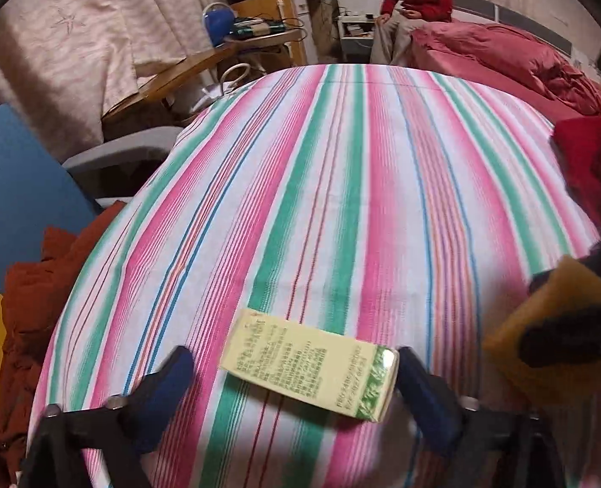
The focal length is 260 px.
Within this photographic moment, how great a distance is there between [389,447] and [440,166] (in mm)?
205

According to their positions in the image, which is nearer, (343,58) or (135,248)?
(135,248)

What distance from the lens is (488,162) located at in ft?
0.620

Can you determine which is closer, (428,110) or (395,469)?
(395,469)

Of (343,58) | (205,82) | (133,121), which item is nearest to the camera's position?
(133,121)

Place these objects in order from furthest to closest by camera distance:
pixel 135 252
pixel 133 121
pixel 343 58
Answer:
pixel 343 58 → pixel 133 121 → pixel 135 252

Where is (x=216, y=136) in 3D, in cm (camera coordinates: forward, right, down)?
(27.6, -9.6, -12.8)

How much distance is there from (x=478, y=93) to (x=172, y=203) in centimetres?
45.7

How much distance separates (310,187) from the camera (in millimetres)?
196

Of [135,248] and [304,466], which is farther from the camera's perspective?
[135,248]

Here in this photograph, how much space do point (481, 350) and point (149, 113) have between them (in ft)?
2.565

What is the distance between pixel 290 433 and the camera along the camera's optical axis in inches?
3.97

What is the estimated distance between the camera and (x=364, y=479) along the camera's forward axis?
81 mm

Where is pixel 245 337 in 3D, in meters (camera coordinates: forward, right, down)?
(0.107, -0.024, 0.040)

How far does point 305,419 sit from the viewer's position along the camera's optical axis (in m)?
0.105

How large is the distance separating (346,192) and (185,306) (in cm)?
13.6

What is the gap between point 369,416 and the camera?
0.260 feet

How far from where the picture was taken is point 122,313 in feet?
0.496

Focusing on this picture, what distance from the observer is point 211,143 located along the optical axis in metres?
0.266

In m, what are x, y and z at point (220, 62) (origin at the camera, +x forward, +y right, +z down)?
(0.752, -0.280, -0.672)

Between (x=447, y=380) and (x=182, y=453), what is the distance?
0.146 metres

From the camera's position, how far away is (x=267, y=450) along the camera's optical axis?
9.6cm
